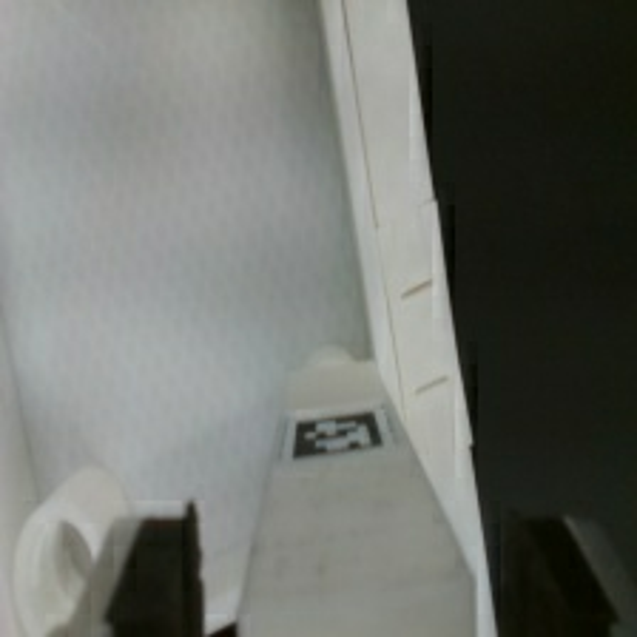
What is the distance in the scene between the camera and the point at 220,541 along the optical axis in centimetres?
18.7

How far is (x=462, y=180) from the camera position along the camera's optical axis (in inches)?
7.17

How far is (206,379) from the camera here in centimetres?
18.3

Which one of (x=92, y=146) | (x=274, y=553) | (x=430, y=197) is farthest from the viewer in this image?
(x=92, y=146)

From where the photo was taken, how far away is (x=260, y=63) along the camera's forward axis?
0.18 m

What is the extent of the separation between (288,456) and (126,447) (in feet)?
0.37

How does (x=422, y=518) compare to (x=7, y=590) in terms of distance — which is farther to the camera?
(x=7, y=590)

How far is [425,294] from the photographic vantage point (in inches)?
6.18

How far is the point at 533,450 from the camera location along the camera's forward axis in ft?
0.62

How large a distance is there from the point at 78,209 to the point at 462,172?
15.3 cm

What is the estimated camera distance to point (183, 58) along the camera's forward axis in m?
0.17

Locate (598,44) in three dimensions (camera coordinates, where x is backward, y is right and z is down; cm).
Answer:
(-18.1, 11.1, -6.1)

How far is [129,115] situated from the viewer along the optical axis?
0.18m

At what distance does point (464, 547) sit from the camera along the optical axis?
16.3 cm

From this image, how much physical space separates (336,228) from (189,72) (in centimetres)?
6.7

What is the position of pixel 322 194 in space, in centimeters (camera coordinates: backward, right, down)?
(-17.9, 0.0, -2.7)

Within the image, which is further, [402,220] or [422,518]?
[402,220]

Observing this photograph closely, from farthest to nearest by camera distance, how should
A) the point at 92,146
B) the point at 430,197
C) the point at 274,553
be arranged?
the point at 92,146 > the point at 430,197 > the point at 274,553

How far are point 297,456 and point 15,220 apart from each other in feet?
0.48

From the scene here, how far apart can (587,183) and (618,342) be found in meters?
0.04

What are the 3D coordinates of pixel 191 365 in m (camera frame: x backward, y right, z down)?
(-0.182, -0.053, 0.012)

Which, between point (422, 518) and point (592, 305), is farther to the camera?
point (592, 305)
